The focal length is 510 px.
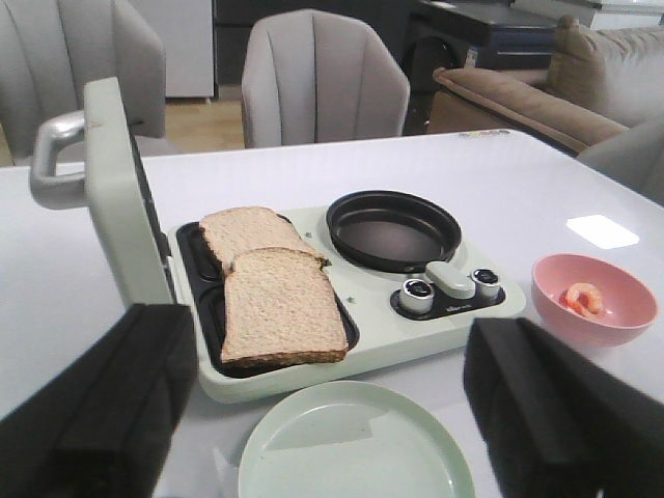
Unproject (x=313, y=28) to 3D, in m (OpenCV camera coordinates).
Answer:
(-0.053, -0.548, 1.419)

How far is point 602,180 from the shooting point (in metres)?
0.987

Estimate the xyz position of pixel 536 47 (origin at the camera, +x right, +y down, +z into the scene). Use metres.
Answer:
(0.849, -0.744, 2.136)

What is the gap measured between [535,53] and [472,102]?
1.820 ft

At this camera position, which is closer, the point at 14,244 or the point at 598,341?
the point at 598,341

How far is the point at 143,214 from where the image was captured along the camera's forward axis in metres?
0.305

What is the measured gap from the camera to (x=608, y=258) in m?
0.747

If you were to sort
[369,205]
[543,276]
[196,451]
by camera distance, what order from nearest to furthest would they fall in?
[196,451] → [543,276] → [369,205]

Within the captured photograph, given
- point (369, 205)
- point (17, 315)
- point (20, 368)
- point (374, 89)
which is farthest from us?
point (374, 89)

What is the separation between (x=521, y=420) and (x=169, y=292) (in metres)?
0.290

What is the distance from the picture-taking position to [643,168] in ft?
3.374

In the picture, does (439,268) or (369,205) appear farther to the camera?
(369,205)

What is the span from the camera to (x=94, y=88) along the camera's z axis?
448mm

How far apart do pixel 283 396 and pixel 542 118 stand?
4.690 ft

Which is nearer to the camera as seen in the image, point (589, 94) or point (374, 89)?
point (374, 89)

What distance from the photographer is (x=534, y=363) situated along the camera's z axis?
3.67 inches

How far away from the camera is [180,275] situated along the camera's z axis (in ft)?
1.721

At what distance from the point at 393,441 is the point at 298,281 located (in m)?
0.167

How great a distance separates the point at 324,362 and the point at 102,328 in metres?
0.245

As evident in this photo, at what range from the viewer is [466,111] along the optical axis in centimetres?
185.0

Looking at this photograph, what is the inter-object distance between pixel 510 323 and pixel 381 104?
4.543 feet

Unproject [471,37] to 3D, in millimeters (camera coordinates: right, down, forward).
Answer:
(562, -764, 2080)

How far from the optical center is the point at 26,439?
7.0 centimetres
